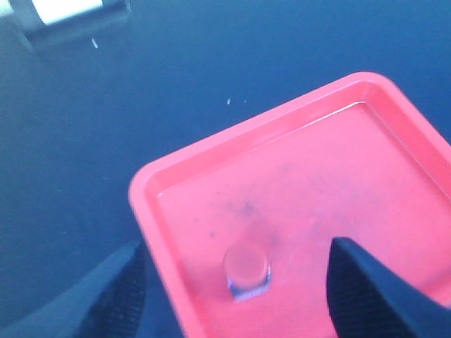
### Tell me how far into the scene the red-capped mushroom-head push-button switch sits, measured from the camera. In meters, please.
0.320

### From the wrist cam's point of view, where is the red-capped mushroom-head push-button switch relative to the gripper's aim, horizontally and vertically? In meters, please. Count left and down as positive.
[-0.008, 0.125]

